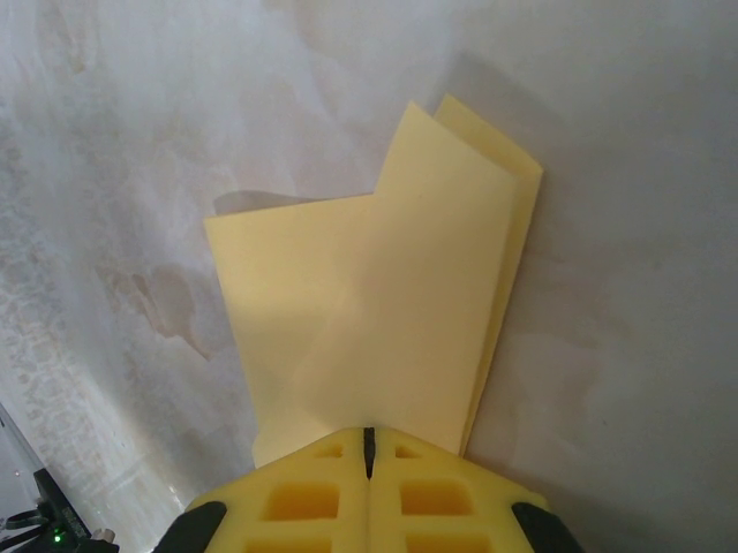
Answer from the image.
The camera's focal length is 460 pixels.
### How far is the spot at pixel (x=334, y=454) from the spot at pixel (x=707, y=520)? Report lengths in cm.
about 5 cm

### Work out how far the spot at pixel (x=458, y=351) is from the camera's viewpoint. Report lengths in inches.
about 3 in

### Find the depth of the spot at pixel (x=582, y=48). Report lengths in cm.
about 5 cm

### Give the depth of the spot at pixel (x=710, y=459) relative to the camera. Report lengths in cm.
about 5 cm

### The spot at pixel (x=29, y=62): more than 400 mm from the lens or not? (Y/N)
N

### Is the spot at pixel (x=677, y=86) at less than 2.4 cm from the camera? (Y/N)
N

